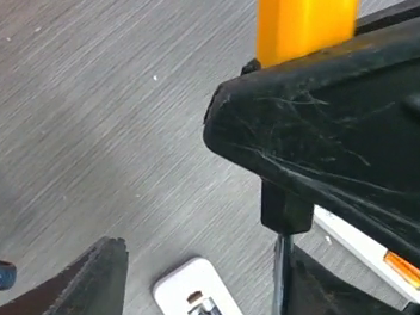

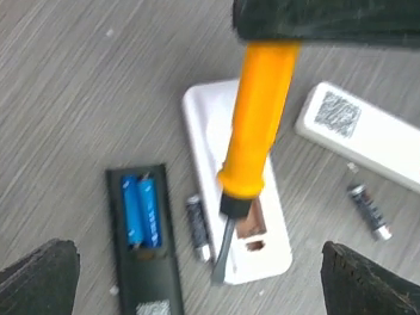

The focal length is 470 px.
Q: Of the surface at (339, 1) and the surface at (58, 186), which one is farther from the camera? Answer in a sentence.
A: The more distant is the surface at (58, 186).
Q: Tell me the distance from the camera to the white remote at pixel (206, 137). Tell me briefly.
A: Somewhere near 30.4 centimeters.
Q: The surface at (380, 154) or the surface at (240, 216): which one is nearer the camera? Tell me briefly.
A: Closer: the surface at (240, 216)
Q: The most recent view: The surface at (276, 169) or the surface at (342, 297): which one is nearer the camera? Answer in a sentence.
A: The surface at (342, 297) is closest.
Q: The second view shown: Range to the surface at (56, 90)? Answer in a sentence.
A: The surface at (56, 90) sits about 31.2 centimeters away.
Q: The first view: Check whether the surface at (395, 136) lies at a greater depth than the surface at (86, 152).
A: No
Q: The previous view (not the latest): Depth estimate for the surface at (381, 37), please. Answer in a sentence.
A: I'd say 7.8 centimeters.
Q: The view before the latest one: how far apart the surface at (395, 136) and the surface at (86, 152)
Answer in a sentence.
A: The distance is about 29.1 centimeters.
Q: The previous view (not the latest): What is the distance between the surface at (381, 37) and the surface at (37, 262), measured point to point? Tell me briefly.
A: About 30.5 centimeters, straight-line.
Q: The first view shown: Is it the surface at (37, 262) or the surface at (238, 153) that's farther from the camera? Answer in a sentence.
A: The surface at (37, 262) is the more distant one.
